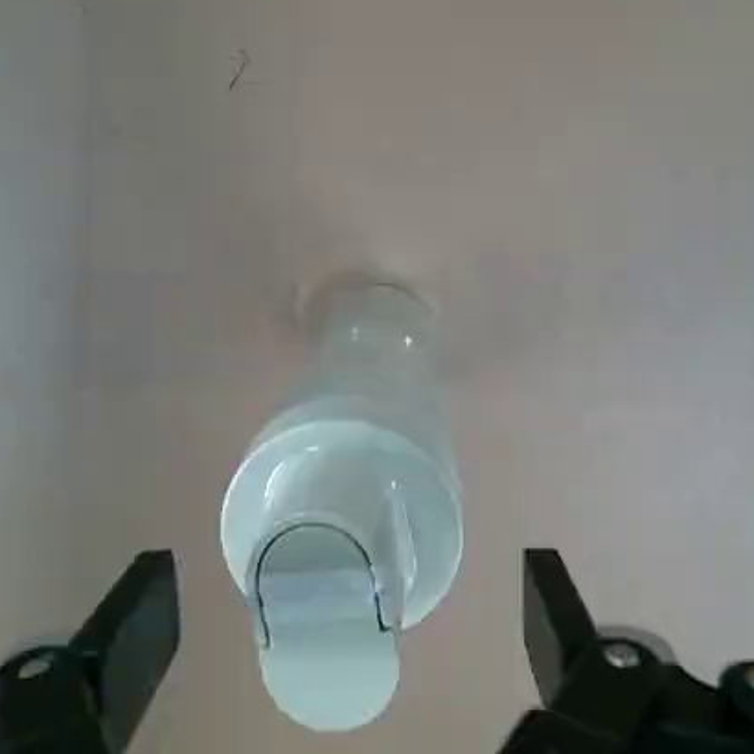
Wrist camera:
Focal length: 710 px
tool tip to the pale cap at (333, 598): 0.6 inches
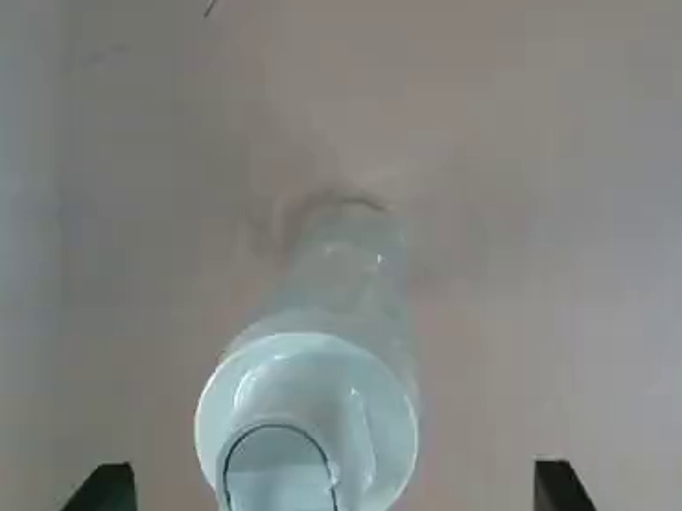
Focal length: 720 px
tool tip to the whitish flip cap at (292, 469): 0.4 inches
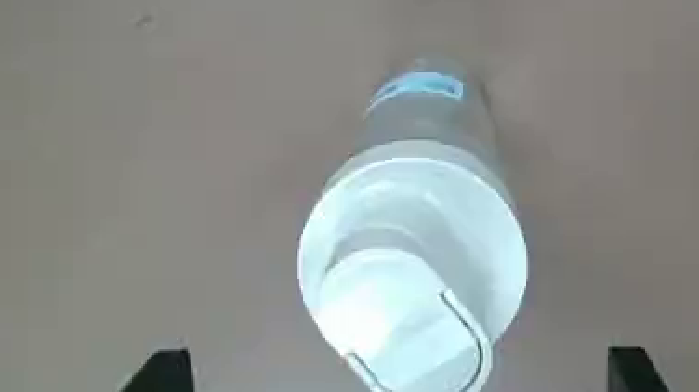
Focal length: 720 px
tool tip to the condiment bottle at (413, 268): 0.8 inches
